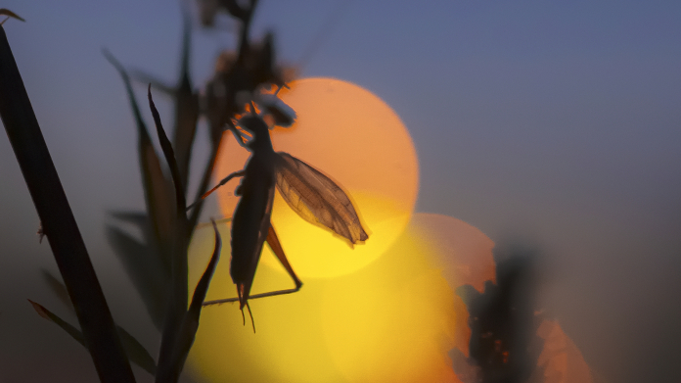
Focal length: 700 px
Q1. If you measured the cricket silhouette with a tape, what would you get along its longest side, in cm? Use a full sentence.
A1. Along its longest axis, the cricket silhouette measures 2.4 centimetres.

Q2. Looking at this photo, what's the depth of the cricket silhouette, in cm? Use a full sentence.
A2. Relative to the camera, the cricket silhouette sits at a depth of 7.5 centimetres.

